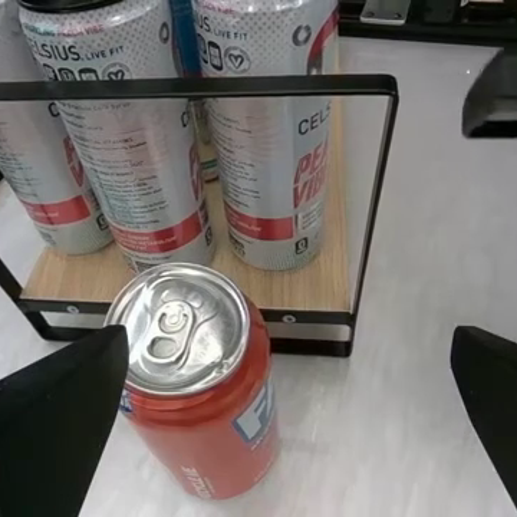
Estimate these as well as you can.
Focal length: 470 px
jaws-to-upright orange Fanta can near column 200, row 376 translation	24 mm to the left, 31 mm down, 33 mm forward.
